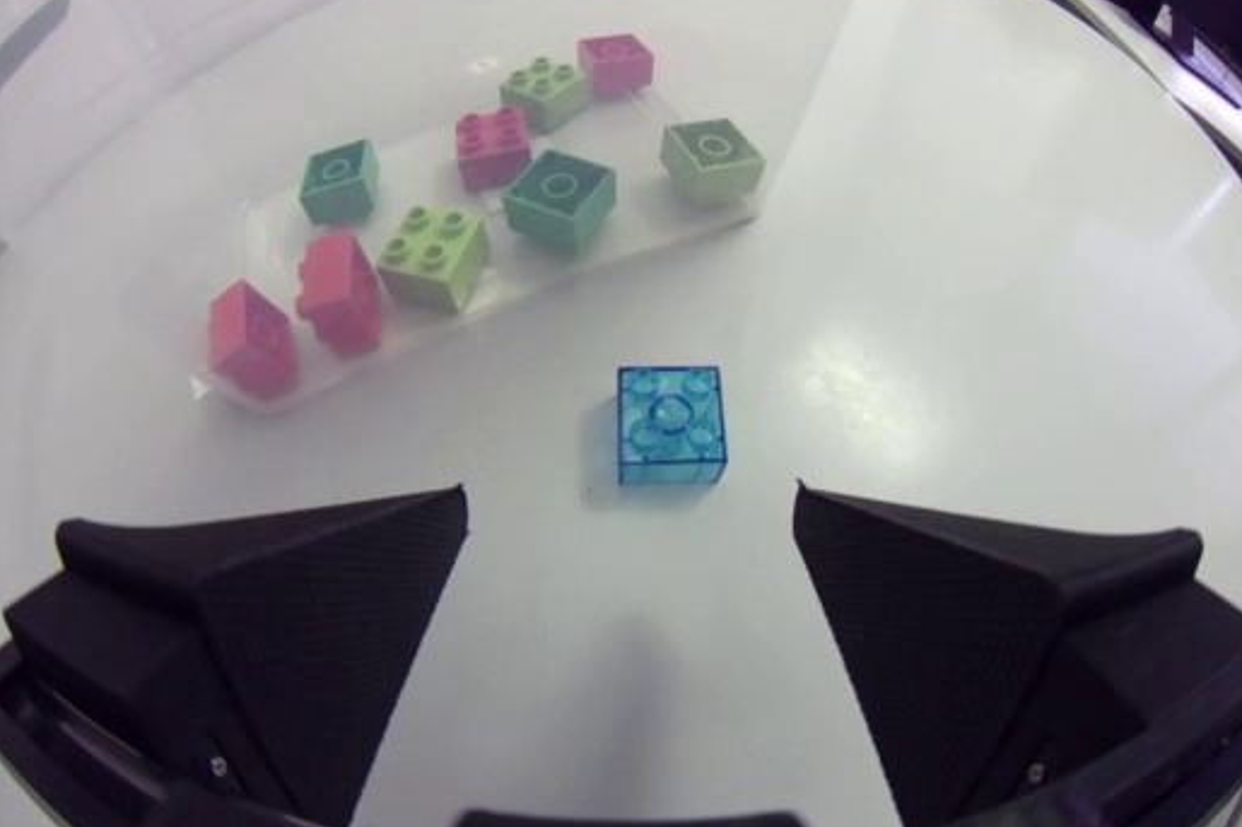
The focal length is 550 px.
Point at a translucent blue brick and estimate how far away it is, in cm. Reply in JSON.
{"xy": [671, 425], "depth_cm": 15.6}
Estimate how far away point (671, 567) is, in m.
0.153
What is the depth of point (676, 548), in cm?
15.6
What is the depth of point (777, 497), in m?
0.163
